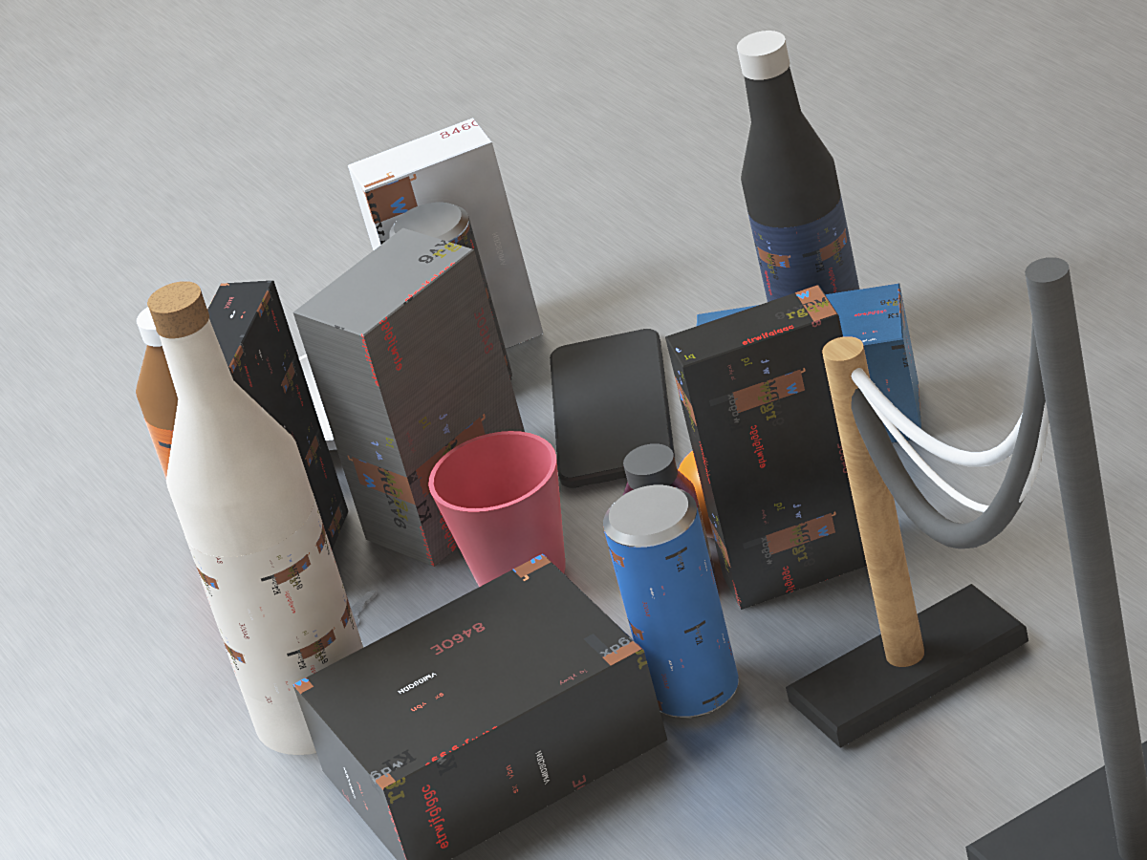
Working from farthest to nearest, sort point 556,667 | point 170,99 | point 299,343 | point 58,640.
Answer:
1. point 170,99
2. point 299,343
3. point 58,640
4. point 556,667

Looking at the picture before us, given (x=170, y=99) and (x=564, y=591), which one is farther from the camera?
(x=170, y=99)

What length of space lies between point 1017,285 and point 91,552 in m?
0.631

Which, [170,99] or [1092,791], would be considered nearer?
[1092,791]

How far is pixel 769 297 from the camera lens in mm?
2070

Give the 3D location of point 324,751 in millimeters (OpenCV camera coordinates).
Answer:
(-142, 183, 1839)

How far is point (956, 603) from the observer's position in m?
1.848

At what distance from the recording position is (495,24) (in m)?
2.573

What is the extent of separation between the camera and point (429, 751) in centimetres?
175.8

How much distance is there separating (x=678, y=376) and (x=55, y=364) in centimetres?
63.1

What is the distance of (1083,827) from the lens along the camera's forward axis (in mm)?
1680

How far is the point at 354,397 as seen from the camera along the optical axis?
1.955 metres

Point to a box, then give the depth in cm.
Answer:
[406, 380], 194.5 cm

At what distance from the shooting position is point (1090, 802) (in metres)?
1.694

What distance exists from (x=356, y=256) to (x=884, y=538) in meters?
0.683

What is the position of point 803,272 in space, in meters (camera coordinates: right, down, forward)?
(0.145, -0.099, 2.040)

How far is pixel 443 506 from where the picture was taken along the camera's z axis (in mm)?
1924

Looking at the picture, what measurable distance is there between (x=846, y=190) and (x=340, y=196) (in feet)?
1.289
